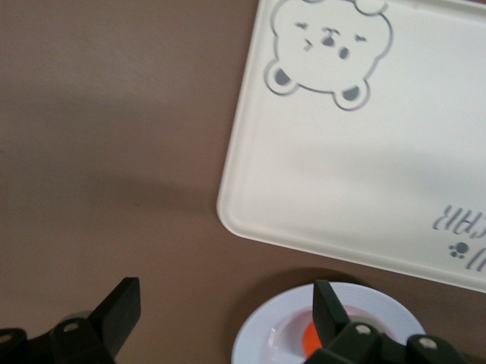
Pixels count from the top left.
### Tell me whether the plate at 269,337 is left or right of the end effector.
right

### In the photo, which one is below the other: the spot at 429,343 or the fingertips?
the spot at 429,343

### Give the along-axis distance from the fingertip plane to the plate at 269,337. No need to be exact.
17 centimeters

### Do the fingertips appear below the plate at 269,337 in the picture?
no

